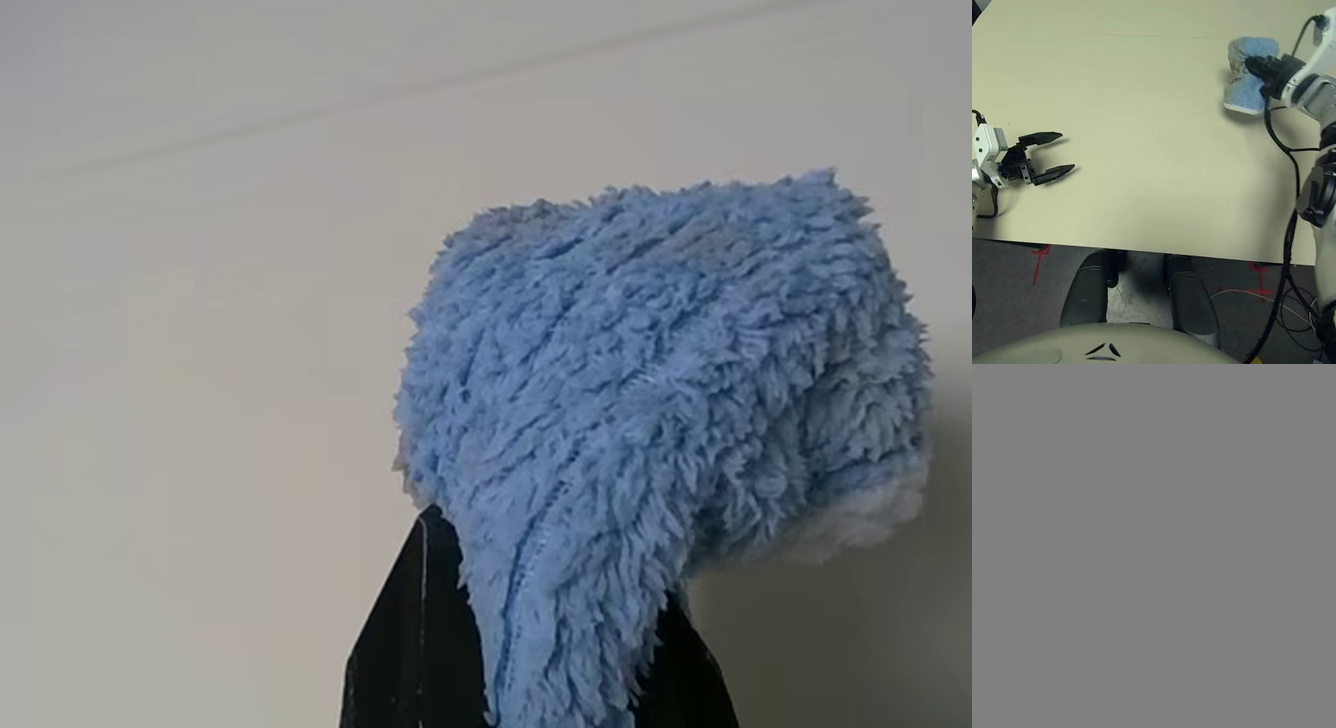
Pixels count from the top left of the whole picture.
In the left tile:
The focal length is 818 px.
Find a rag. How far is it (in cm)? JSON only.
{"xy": [667, 384], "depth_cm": 8.2}
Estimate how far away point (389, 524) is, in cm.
21.6
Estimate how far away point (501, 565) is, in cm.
8.3
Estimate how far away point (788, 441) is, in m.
0.09
